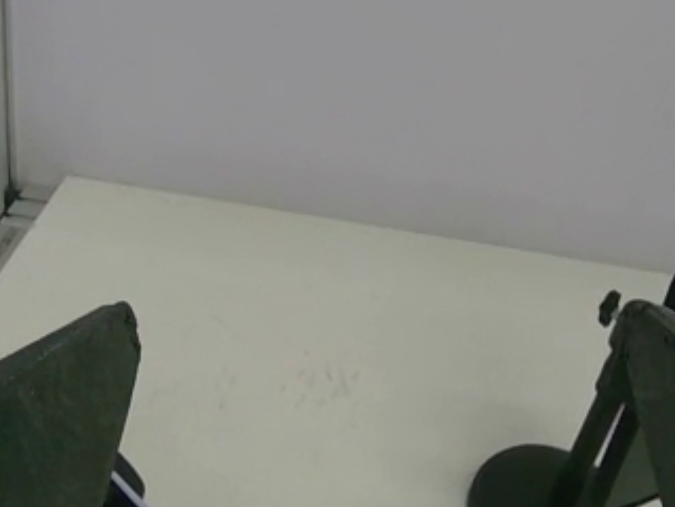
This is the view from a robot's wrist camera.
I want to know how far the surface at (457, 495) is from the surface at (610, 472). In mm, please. Estimated: 144 mm.
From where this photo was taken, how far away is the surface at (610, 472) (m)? Roughly 0.410 m.
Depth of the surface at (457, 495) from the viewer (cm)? I'd say 53.3 cm.
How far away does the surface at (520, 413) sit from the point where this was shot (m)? It's 0.608 m away.
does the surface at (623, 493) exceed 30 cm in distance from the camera Yes
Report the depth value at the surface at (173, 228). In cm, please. 74.4 cm, roughly.
